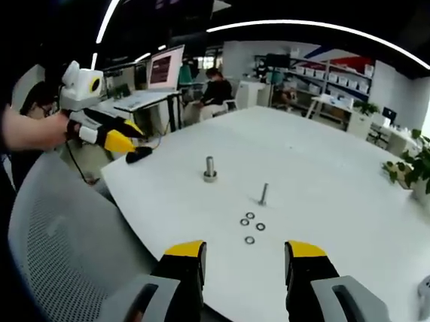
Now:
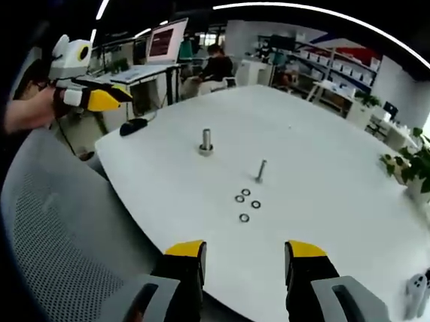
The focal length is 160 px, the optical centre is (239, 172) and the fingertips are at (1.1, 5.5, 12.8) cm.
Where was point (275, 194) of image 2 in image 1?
[279, 215]
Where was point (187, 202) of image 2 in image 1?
[194, 227]
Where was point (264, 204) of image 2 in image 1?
[269, 225]
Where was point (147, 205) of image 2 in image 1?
[155, 230]
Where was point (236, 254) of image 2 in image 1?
[241, 274]
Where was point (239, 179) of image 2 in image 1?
[243, 203]
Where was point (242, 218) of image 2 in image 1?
[247, 240]
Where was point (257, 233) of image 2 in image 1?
[261, 253]
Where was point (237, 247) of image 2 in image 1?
[243, 267]
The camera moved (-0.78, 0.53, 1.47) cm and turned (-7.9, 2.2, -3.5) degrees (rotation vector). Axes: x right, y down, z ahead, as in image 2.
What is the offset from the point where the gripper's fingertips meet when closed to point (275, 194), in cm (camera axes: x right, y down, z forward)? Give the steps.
Match in image 1: (279, 215)
Lens distortion: small
Without the rotation = (279, 215) rotated by (7.9, -2.2, 3.5) degrees = (270, 194)
Parallax in x = 270 − 275 = -5 px, too small to triangulate
Depth by eye ≈ 33.4 cm
Right of the camera ≈ 7.7 cm
Down from the camera ≈ 4.7 cm
From the fingertips = (right, down, depth) − fingertips = (7.7, 4.7, 33.4) − (1.1, 5.5, 12.8) = (6.6, -0.8, 20.6) cm
Would the fingertips close on that exact spot? no
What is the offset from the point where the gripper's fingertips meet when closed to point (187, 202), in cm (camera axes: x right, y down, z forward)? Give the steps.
Match in image 1: (194, 227)
Lens distortion: small
Without the rotation = (194, 227) rotated by (7.9, -2.2, 3.5) degrees = (186, 201)
Parallax in x = 186 − 187 = -1 px, too small to triangulate
Depth by eye ≈ 29.1 cm
Right of the camera ≈ -9.9 cm
Down from the camera ≈ 5.8 cm
From the fingertips = (right, down, depth) − fingertips = (-9.9, 5.8, 29.1) − (1.1, 5.5, 12.8) = (-11.0, 0.3, 16.3) cm
Would the fingertips close on that exact spot? no
